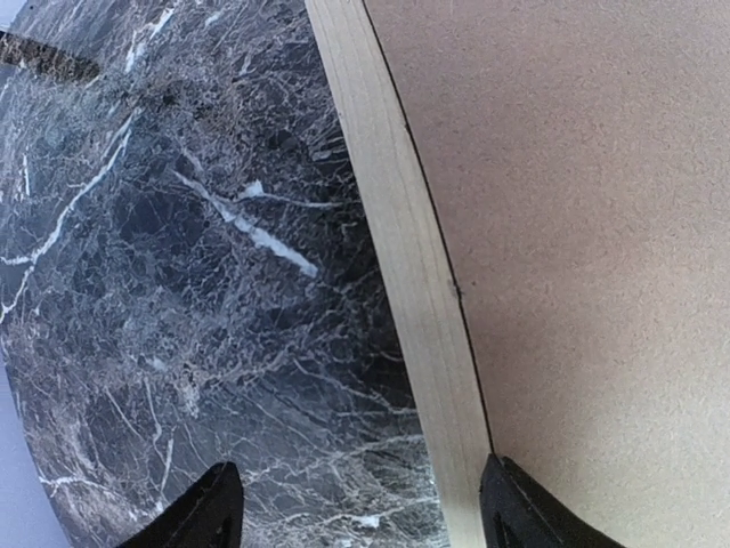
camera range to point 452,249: 0.116 meters
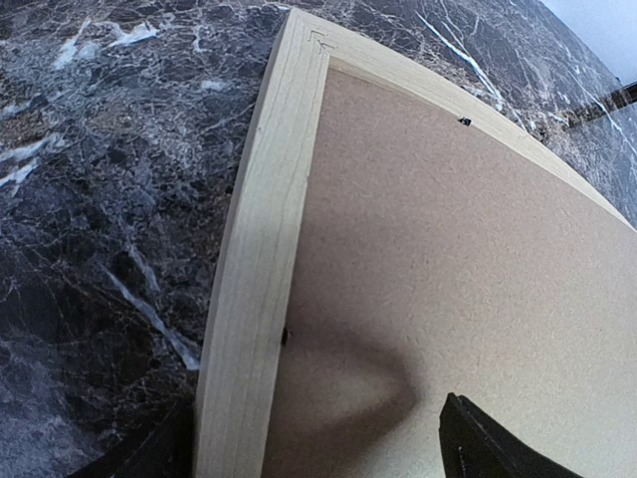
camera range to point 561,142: 0.218 meters
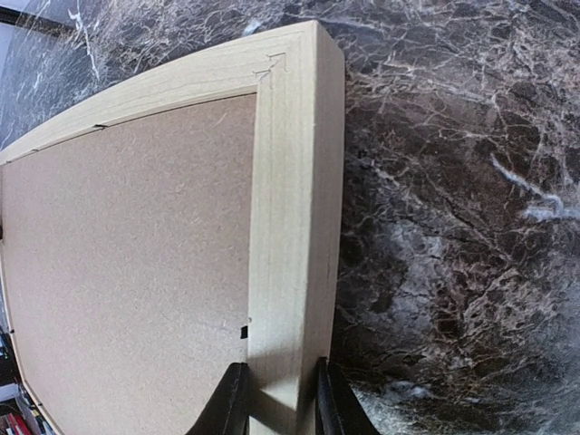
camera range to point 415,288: 0.087 meters
